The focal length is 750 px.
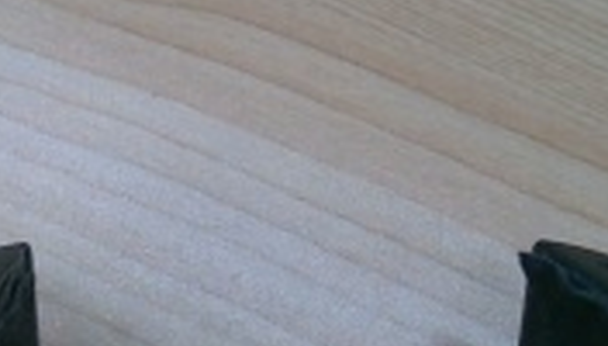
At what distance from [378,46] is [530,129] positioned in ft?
0.101

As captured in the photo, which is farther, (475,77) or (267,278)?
(475,77)

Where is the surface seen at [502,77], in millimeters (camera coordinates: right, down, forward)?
(35, -17, 144)

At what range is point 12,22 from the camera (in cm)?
13.5

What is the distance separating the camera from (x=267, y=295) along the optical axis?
0.114 meters

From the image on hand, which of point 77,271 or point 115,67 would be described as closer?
point 77,271

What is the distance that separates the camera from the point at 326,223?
0.123 meters

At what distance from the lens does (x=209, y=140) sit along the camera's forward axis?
12.8cm

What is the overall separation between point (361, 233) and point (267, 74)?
3.5 centimetres

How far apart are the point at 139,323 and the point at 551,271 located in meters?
0.057

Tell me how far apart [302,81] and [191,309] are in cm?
4.8

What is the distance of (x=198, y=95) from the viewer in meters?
0.133

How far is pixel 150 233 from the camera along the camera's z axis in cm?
11.7

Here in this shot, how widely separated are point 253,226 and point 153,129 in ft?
0.081

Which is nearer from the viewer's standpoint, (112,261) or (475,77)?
(112,261)

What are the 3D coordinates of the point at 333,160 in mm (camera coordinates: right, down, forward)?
(5, -2, 129)

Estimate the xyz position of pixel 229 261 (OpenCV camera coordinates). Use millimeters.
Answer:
(-12, 14, 116)

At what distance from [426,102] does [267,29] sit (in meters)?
0.032

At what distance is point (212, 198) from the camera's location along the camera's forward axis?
12.2cm

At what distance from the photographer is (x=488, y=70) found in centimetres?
14.5

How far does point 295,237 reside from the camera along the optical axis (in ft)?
0.395
